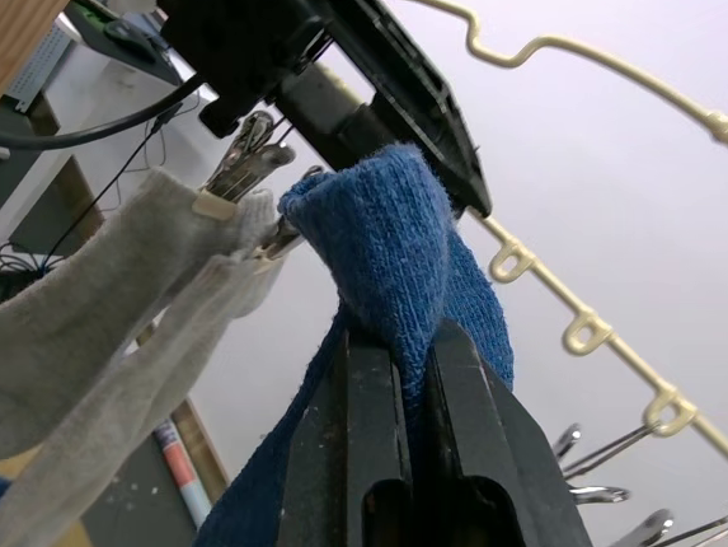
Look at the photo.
depth diff the spot at pixel [386, 56] - the blue sock @ [386, 243]: 2.5 in.
distance from camera to the spot at pixel [353, 36]: 5.4 in.
the spot at pixel [189, 199] vs the spot at pixel [341, 134] closest: The spot at pixel [341, 134].
farther of the spot at pixel [414, 286] and the spot at pixel [137, 215]: The spot at pixel [137, 215].
measured depth of the spot at pixel [370, 453]: 2.4 in.
